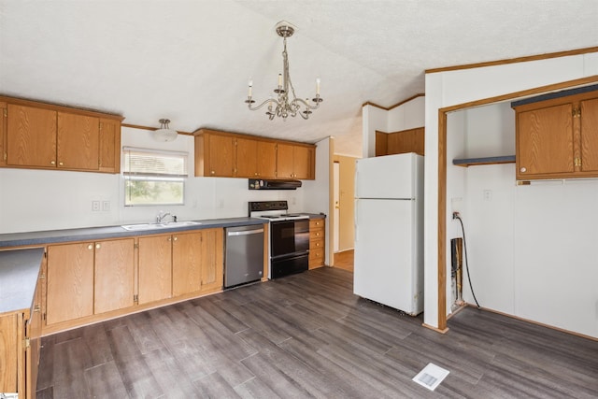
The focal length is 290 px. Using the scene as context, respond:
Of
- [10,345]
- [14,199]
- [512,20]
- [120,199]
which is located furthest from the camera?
[120,199]

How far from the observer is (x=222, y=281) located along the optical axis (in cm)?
394

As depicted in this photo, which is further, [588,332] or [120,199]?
[120,199]

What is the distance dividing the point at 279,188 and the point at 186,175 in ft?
5.10

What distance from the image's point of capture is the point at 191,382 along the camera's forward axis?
2.08 meters

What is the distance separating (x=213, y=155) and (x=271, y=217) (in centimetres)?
138

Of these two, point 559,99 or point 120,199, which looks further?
point 120,199

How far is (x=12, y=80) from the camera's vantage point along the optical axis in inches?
97.9

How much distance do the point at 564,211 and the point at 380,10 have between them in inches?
103

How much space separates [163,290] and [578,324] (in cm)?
431

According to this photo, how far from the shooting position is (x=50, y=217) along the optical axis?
122 inches

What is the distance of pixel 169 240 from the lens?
11.2ft

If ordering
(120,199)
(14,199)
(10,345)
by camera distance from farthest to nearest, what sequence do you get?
(120,199), (14,199), (10,345)

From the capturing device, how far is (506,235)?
322 cm

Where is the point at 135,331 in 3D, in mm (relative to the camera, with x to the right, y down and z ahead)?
(-1596, 1290, 2820)

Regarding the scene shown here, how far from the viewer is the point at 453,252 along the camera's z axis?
11.0 feet

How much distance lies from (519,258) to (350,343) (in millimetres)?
2101

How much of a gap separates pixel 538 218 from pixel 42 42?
15.4 feet

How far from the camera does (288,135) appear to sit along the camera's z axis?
483 cm

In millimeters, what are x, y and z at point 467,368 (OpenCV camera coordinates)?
(1315, 1318, 2246)

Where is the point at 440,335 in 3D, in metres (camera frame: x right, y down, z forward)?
(1.36, 1.31, 2.77)

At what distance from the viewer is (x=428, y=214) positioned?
117 inches

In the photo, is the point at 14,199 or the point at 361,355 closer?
the point at 361,355
